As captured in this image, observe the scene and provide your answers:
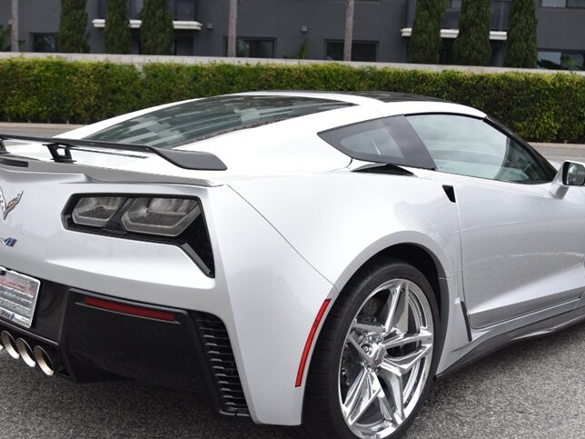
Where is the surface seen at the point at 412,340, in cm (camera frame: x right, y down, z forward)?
(47, 47, 340)

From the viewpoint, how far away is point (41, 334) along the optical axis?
3027 mm

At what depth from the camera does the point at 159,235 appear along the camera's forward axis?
281 centimetres

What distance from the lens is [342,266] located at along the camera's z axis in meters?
2.93

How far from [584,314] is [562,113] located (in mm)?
19106

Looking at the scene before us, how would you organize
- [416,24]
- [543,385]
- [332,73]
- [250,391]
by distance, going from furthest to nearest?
[416,24], [332,73], [543,385], [250,391]

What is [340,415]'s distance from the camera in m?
3.03

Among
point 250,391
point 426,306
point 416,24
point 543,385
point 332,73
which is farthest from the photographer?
point 416,24

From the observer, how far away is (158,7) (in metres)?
30.7

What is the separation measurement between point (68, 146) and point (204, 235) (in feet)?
2.16

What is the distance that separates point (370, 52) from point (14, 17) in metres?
13.1

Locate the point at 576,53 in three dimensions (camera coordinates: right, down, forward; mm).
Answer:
(10674, -6261, 33398)

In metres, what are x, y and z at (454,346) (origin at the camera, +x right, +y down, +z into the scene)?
(0.67, 0.53, 3.65)

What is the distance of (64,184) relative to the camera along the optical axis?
2998mm

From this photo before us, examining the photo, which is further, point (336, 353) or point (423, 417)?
point (423, 417)

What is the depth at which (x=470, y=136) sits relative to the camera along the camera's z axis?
4166mm

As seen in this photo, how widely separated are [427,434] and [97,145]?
1713 millimetres

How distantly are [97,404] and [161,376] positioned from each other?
2.87 feet

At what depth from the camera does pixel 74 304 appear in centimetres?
290

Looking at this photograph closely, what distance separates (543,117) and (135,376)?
70.1ft

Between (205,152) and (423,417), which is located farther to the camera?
(423,417)

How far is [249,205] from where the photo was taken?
9.22 feet
